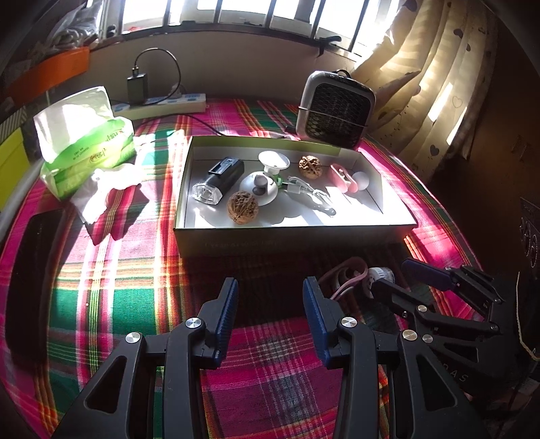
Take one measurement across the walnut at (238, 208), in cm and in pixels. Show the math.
Physical size ≈ 2.7 cm
Endpoints: (228, 214), (255, 200)
Size in the image = √((255 - 228)² + (214 - 200)²) = 30 px
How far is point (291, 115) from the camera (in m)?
0.431
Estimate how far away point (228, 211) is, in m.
0.173
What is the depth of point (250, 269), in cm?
16.2
